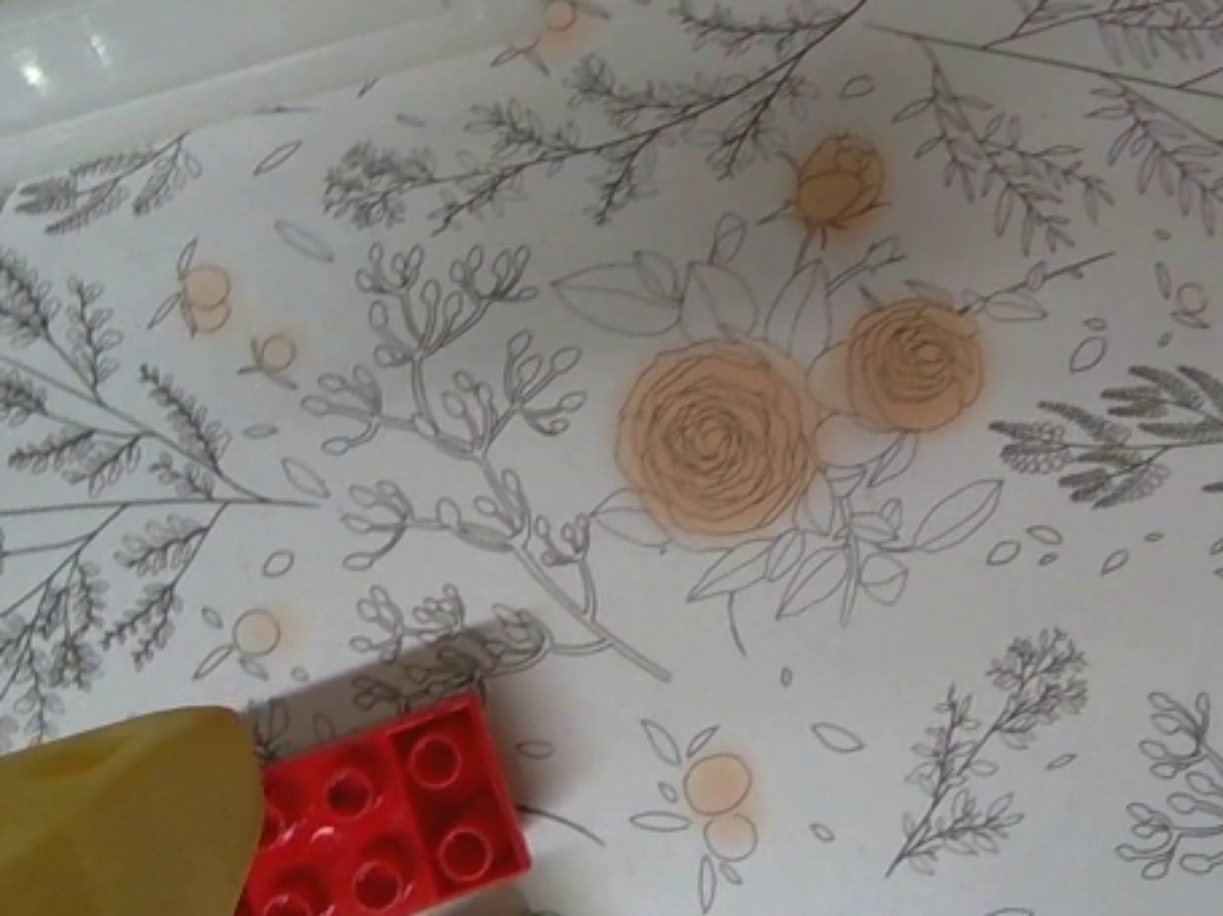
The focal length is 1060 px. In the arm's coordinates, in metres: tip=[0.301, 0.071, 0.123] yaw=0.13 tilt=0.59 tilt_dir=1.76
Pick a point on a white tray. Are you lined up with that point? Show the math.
White tray: pixel (92, 4)
Spot straight below the gripper: (796, 627)
Offset right in the image ≈ -0.113 m
Offset up in the image ≈ 0.107 m
Image right, in the arm's axes = (cos(yaw), sin(yaw)) = (cos(0.13), sin(0.13)) = (0.992, 0.130)
Image up, in the arm's axes = (-sin(yaw), cos(yaw)) = (-0.130, 0.992)
Move = offset right × image right + offset up × image up = -0.113 × (0.992, 0.130) + 0.107 × (-0.130, 0.992) = (-0.126, 0.091) m
Goal = tip + move = (0.301, 0.071) + (-0.126, 0.091) = (0.175, 0.162) m
Length of the move = √((-0.126)² + 0.091²) = 0.155 m
Lined up (within 0.02 m)? 0.155 ≥ 0.02, so no
